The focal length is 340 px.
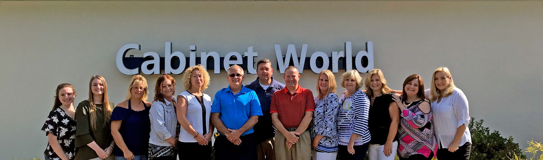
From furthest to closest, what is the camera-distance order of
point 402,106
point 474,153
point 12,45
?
point 12,45
point 474,153
point 402,106

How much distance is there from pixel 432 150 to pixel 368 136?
707mm

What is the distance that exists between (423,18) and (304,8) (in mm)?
2124

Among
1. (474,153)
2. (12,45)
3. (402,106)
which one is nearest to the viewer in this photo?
(402,106)

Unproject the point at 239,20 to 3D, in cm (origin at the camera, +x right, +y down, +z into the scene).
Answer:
(-57, -105, 602)

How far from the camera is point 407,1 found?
6.03m

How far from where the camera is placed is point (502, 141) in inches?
203

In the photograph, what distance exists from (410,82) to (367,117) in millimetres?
628

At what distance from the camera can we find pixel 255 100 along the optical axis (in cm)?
366

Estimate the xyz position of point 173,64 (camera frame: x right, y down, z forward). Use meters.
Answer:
(-1.65, -0.26, 5.79)

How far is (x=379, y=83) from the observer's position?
144 inches

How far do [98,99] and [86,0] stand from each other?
9.96ft

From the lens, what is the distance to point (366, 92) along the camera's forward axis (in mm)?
3801

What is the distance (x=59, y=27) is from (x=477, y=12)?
731 centimetres

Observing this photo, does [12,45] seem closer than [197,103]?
No

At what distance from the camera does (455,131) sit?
11.8 feet

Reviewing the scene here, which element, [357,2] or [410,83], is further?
[357,2]

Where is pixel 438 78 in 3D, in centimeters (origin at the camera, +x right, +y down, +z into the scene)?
(178, -2, 366)

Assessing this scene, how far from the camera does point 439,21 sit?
6.05 meters

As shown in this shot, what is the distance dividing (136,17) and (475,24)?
19.5ft

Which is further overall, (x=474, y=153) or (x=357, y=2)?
(x=357, y=2)

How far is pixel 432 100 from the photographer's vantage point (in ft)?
12.3

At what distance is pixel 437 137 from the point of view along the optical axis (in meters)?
3.65
